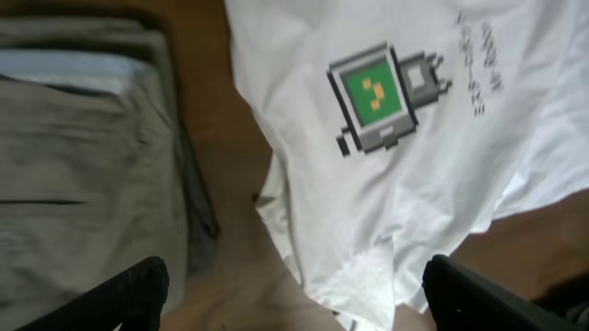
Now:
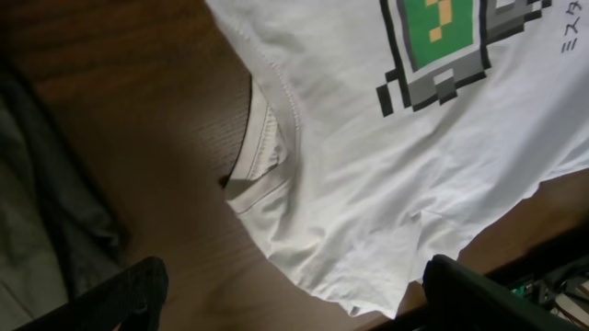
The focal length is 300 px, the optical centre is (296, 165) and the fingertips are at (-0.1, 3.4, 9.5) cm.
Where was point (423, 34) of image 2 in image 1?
[366, 104]
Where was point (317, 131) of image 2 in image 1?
[297, 165]
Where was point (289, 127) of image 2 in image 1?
[285, 162]
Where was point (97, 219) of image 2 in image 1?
[205, 212]
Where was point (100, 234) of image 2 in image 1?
[206, 222]
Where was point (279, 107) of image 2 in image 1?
[276, 148]
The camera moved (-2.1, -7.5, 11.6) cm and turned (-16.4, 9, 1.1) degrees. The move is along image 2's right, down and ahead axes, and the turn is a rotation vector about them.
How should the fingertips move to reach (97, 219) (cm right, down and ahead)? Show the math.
Same point in image 1: (205, 212)
Lens distortion: small
Without the rotation = (205, 212) rotated by (16.4, -9, -1.1) degrees = (151, 128)
Disparity in y = 128 - 219 = -91 px
Pixels from centre = 128 - 165 = -37 px
Depth = (focal length * move down - pixels from centre * move ahead) / disparity = (300 * (-7.5) - (-37) * 11.6) / (-91) = (-2250 - (-429.2)) / (-91) = -1820.8 / (-91) = 20.0 cm
Right of the camera ~ -13.5 cm
Down from the camera ~ 3.6 cm
From the fingertips = (right, down, depth) - fingertips = (-13.5, 3.6, 20.0) - (-0.1, 3.4, 9.5) = (-13.4, 0.2, 10.5) cm
Between the fingers? no
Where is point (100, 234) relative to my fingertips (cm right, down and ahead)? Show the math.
Same point in image 1: (206, 222)
Lens distortion: small
Without the rotation = (206, 222) rotated by (16.4, -9, -1.1) degrees = (153, 138)
Disparity in y = 138 - 234 = -96 px
Pixels from centre = 138 - 165 = -27 px
Depth = (focal length * move down - pixels from centre * move ahead) / disparity = (300 * (-7.5) - (-27) * 11.6) / (-96) = (-2250 - (-313.2)) / (-96) = -1936.8 / (-96) = 20.2 cm
Right of the camera ~ -13.4 cm
Down from the camera ~ 4.7 cm
From the fingertips = (right, down, depth) - fingertips = (-13.4, 4.7, 20.2) - (-0.1, 3.4, 9.5) = (-13.3, 1.3, 10.7) cm
Between the fingers? no
